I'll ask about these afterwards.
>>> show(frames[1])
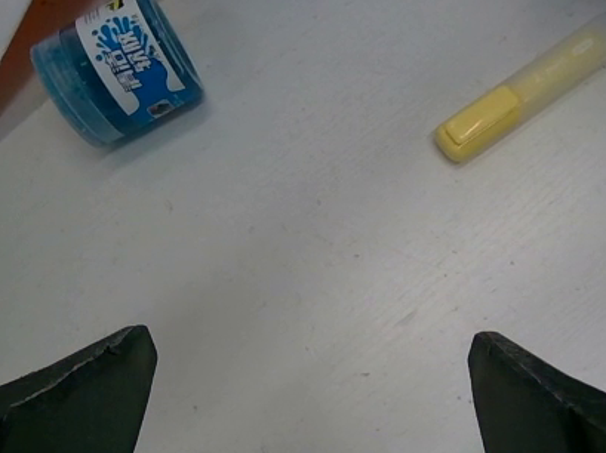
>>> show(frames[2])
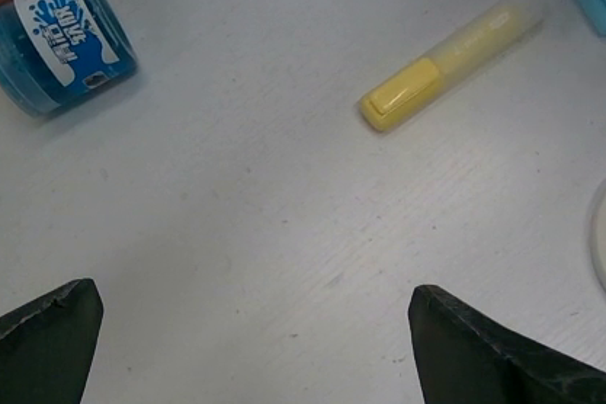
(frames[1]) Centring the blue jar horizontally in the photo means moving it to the right.
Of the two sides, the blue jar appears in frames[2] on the left.
